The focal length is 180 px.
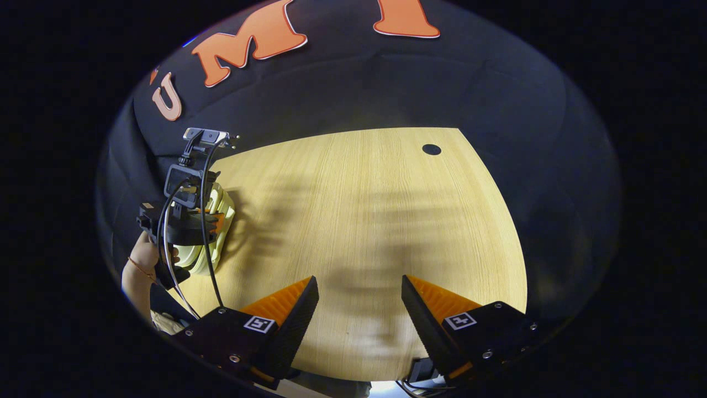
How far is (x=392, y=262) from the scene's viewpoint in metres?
0.292

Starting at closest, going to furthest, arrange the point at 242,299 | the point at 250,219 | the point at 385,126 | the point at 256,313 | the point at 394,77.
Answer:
the point at 256,313 → the point at 242,299 → the point at 394,77 → the point at 250,219 → the point at 385,126

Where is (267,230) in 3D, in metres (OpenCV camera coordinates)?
(-0.206, 0.070, 0.380)

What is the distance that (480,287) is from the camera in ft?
0.735

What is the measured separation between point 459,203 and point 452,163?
5.62 inches

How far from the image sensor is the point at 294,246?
0.342 meters

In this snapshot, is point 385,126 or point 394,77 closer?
point 394,77

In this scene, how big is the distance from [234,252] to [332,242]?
0.265 meters

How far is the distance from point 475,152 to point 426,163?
0.594ft

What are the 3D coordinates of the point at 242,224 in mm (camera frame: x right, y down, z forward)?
(-300, 63, 405)

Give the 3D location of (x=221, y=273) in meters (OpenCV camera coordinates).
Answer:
(-0.339, 0.200, 0.322)

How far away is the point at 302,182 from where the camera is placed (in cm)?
45.3

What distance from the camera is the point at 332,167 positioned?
465mm

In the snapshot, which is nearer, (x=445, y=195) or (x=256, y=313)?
(x=256, y=313)

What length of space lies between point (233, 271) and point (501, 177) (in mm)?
967

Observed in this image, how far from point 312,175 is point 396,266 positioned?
33.0 centimetres

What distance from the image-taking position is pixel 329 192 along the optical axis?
0.413 metres

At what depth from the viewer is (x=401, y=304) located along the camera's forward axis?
24.3 centimetres

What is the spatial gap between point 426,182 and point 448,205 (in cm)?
8.3

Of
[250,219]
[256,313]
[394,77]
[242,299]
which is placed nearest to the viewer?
[256,313]

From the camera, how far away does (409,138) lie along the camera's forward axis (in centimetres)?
48.6

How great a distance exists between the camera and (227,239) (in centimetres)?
38.4

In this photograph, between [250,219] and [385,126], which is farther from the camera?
[385,126]
